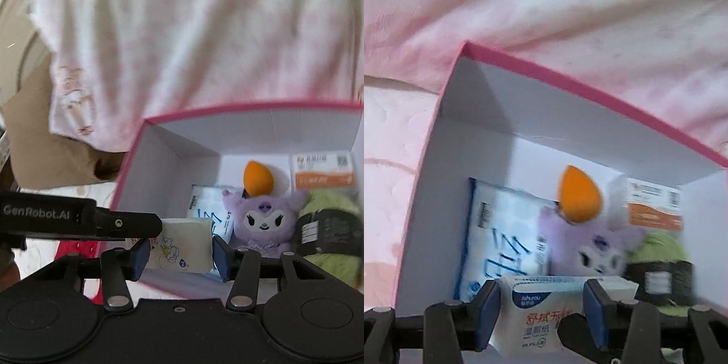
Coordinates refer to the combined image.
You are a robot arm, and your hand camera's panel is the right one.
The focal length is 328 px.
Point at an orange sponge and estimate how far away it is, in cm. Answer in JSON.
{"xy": [578, 196], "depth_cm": 29.5}
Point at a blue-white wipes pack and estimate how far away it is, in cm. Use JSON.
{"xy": [492, 231], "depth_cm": 26.4}
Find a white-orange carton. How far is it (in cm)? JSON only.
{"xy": [653, 204], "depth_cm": 32.9}
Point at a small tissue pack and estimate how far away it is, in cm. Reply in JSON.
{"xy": [532, 319], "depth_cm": 14.6}
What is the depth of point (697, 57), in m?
0.237
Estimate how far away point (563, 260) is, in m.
0.274
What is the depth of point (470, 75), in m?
0.219
